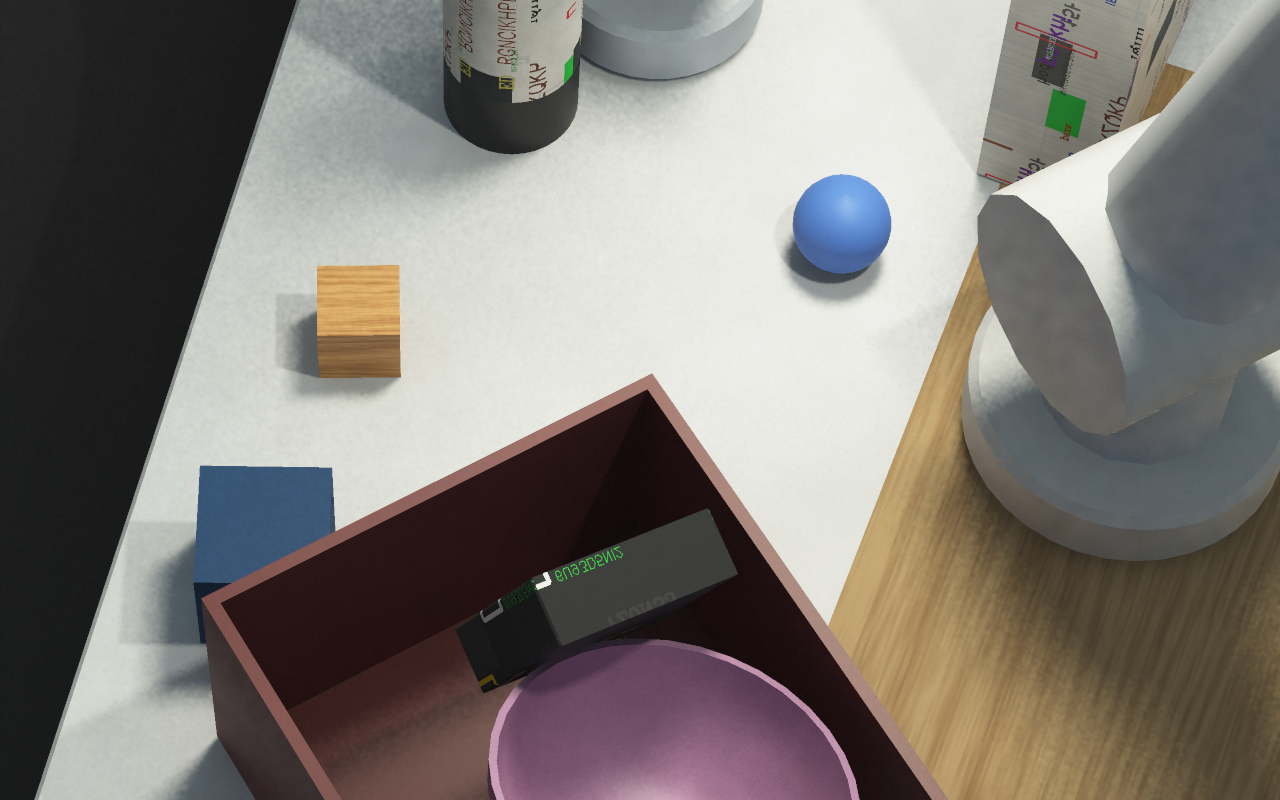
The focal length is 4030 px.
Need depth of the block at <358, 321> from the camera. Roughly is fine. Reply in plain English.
1.7 m or so.
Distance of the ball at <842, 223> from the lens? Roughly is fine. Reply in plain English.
Approximately 1.7 m.
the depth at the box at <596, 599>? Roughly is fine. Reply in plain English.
1.5 m from the camera.
